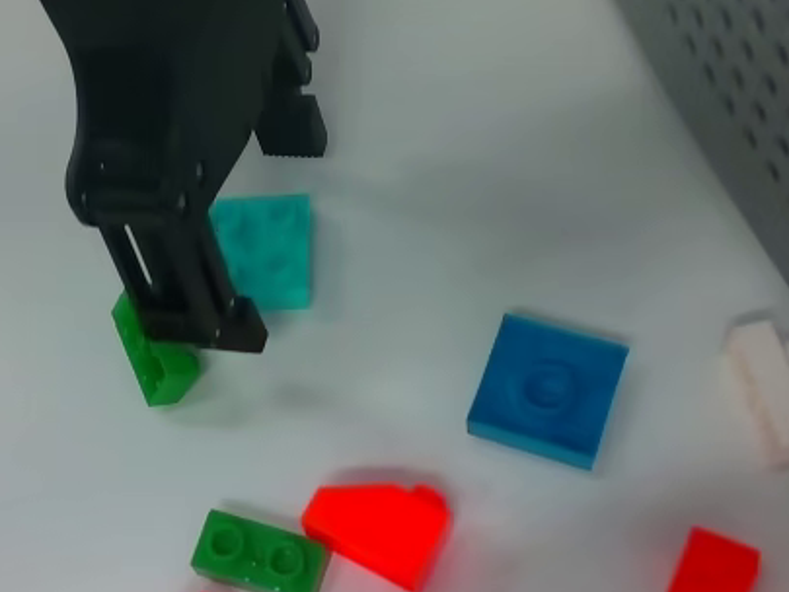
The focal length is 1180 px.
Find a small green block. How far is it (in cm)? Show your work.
Location: (244, 554)
Edge pixels: (200, 539), (322, 577)
Size in pixels = √((322 − 200)² + (577 − 539)²) = 128 px
Actual size ≈ 3.2 cm
Distance = focal length × actual size ÷ size in pixels = 1180 × 3.2 ÷ 128 = 29.5 cm
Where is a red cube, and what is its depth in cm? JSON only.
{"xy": [712, 583], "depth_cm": 27.1}
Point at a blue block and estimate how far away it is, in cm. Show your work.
Location: (552, 378)
Edge pixels: (486, 371), (609, 408)
Size in pixels = √((609 − 486)² + (408 − 371)²) = 128 px
Actual size ≈ 3.1 cm
Distance = focal length × actual size ÷ size in pixels = 1180 × 3.1 ÷ 128 = 28.6 cm
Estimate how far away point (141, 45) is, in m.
0.220
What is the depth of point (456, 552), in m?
0.294
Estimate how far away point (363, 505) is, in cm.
28.9
